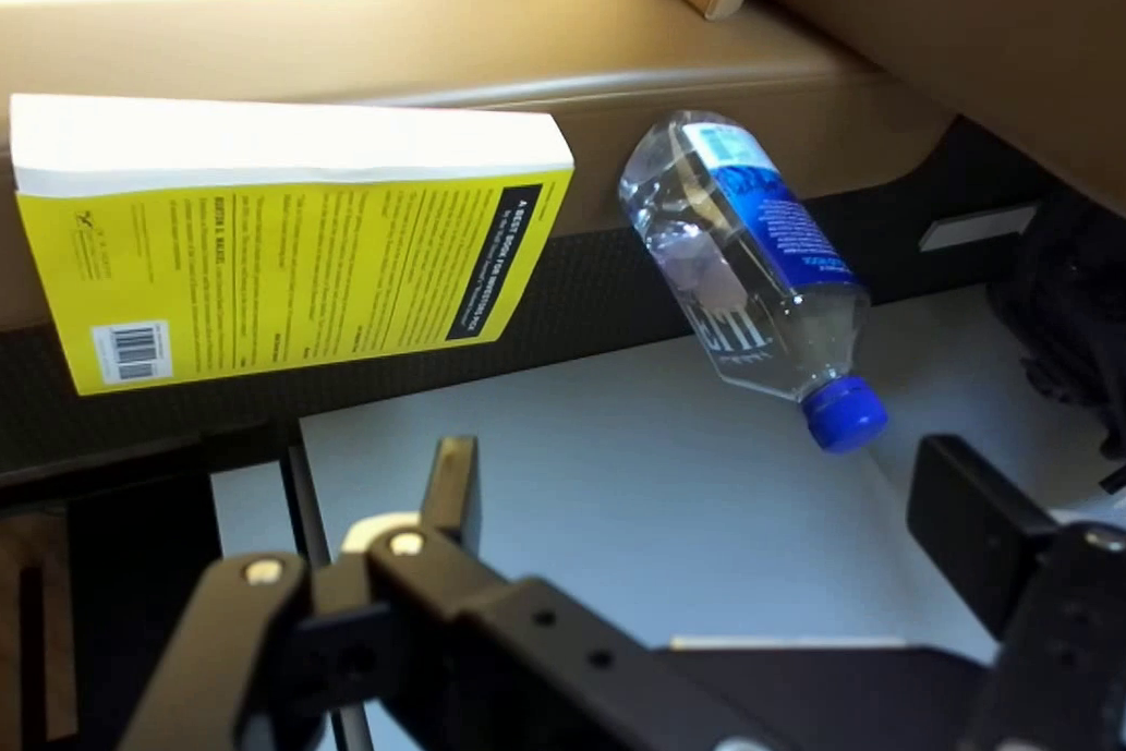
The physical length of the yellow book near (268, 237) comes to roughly 8.1 inches.
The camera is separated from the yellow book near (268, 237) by 12.8 inches.
